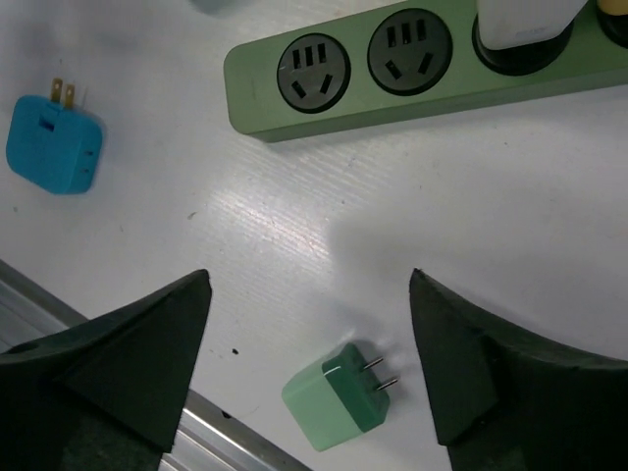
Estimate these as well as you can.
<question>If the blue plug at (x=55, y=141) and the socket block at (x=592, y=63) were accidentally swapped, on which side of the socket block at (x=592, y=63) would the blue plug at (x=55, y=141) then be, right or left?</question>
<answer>Right.</answer>
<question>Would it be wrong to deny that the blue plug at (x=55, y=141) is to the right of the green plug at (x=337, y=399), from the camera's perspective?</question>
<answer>No.</answer>
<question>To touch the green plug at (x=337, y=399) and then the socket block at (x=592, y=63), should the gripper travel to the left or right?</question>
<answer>Right.</answer>
